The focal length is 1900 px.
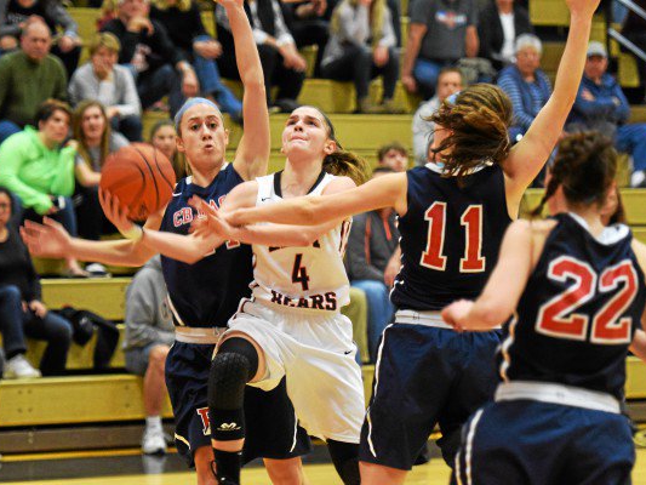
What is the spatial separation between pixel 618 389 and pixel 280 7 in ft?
41.1

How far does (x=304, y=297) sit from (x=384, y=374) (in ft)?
3.90

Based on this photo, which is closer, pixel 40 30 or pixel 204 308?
pixel 204 308

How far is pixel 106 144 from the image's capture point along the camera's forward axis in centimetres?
1432

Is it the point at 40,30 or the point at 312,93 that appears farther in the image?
the point at 312,93

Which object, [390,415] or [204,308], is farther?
[204,308]

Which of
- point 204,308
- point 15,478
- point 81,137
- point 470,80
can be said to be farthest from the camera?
point 470,80

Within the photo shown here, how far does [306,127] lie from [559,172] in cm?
282

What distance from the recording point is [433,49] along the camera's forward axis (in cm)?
1767

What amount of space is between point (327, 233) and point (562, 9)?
13279 mm

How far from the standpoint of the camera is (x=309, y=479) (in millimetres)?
11232

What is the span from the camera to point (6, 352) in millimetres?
12647

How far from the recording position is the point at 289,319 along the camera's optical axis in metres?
7.99

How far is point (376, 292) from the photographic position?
13.6 m

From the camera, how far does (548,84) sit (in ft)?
56.6

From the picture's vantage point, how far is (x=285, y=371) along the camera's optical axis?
7.92 meters

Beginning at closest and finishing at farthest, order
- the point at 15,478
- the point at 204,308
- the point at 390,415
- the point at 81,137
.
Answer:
the point at 390,415, the point at 204,308, the point at 15,478, the point at 81,137

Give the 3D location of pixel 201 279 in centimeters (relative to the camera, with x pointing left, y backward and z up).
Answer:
(52, -821, -16)

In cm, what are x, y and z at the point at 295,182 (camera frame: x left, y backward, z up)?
(12, -809, 26)

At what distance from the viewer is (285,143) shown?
26.9 feet

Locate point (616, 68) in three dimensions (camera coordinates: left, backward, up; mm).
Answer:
(-3061, -19802, 1815)

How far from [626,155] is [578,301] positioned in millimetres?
12588

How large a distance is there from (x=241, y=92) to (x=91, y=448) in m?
5.75
